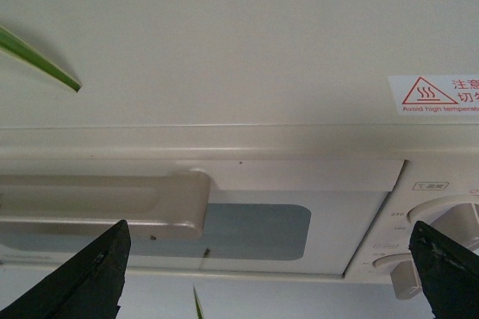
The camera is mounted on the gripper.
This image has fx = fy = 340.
Operator: What's the hand-relative offset to the hot-surface warning sticker at pixel (449, 96)? Report lengths in cm. Digits only. Positive means left and up and forward.
Robot: [-7.8, 2.1, 5.3]
